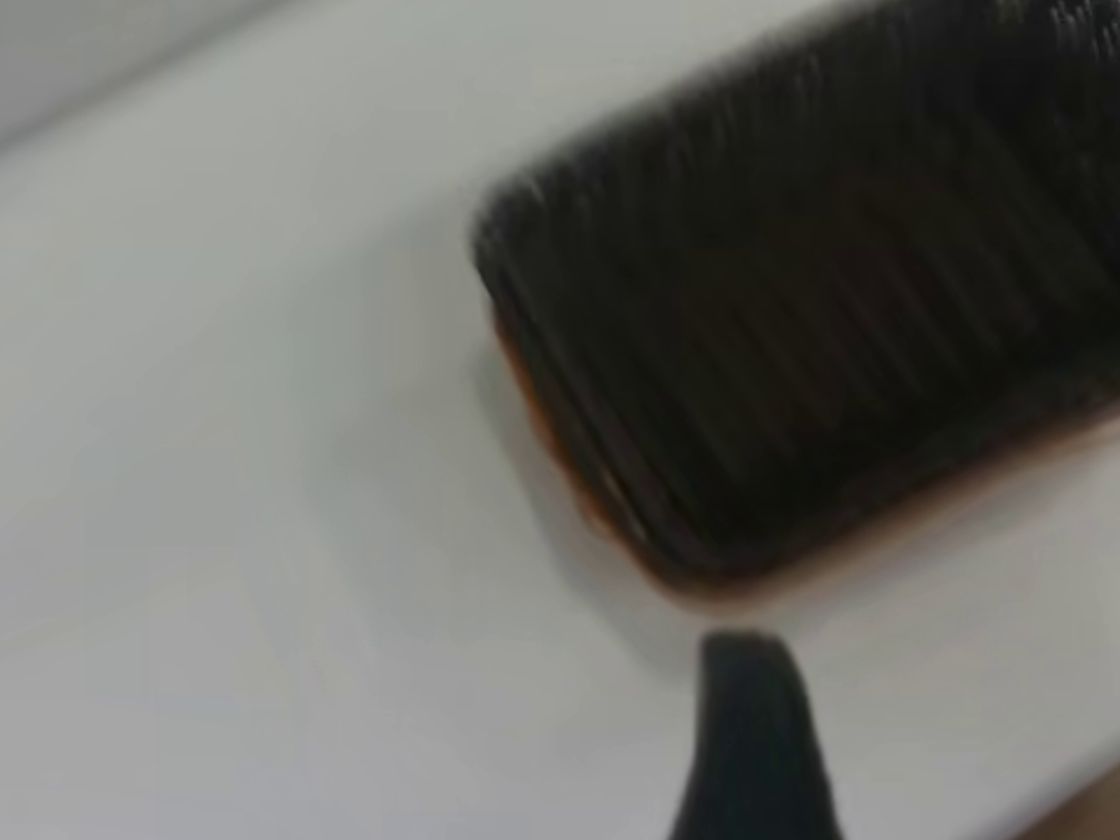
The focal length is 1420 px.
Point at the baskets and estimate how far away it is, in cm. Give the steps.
Location: (880, 267)
Opposite edges: (782, 38), (987, 465)
Span in pixels = √((987 − 782)² + (465 − 38)²) = 474 px
Actual span ≈ 20.3 cm
Distance from the camera = focal length × actual span ÷ span in pixels = 1420 × 20.3 ÷ 474 = 60.8 cm
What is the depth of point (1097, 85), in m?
0.636
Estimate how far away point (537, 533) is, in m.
0.665
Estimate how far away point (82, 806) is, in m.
0.625
